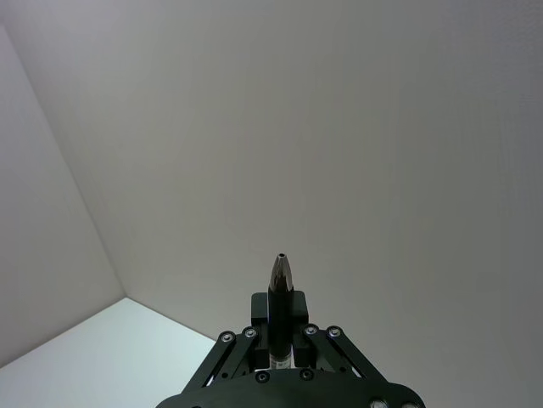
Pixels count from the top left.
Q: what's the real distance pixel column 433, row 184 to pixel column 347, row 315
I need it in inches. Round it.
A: About 6in
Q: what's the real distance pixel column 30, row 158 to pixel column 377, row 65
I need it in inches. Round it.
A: About 28in
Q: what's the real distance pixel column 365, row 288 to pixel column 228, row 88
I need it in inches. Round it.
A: About 9in
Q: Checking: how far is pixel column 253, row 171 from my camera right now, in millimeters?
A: About 328mm
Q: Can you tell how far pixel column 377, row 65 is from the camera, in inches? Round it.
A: About 8in
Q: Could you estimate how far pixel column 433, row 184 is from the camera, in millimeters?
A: About 216mm
